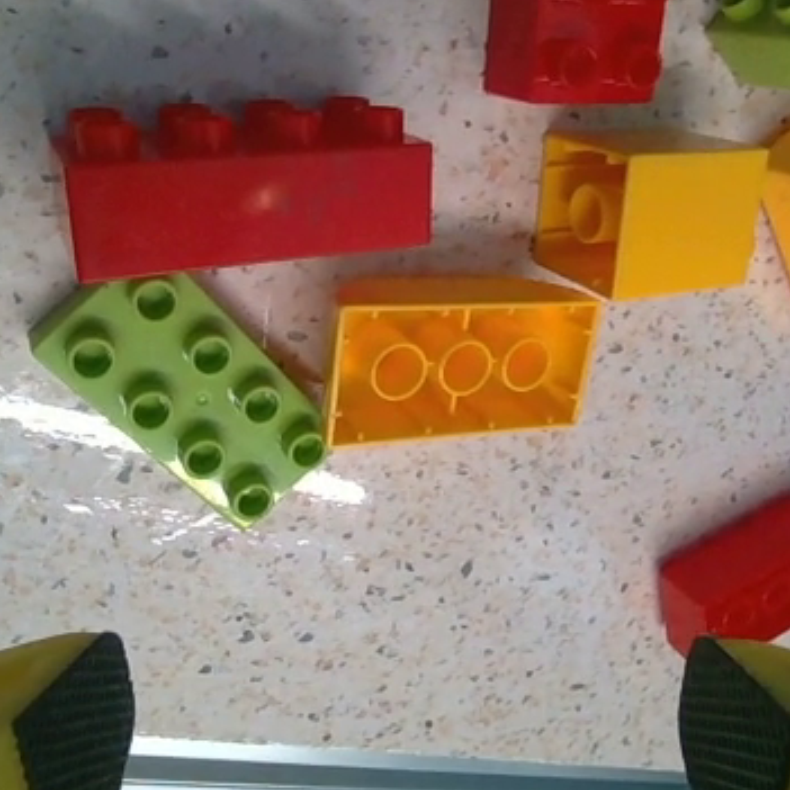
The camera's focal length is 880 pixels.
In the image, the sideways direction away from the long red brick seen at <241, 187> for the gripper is right.
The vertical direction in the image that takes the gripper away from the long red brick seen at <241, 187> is down.
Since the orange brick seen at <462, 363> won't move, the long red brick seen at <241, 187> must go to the right in the image to meet it.
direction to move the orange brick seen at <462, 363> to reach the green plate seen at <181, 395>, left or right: left
